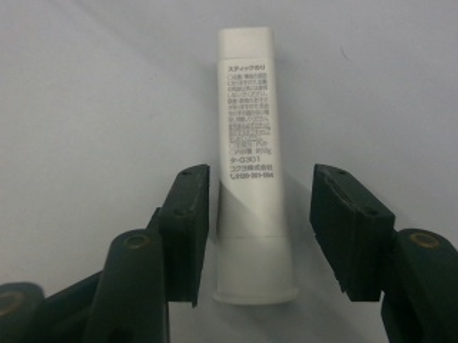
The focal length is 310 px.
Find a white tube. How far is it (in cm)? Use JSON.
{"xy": [255, 277], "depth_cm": 9.7}
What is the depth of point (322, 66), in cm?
12.7
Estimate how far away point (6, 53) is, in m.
0.132
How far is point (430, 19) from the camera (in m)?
0.129
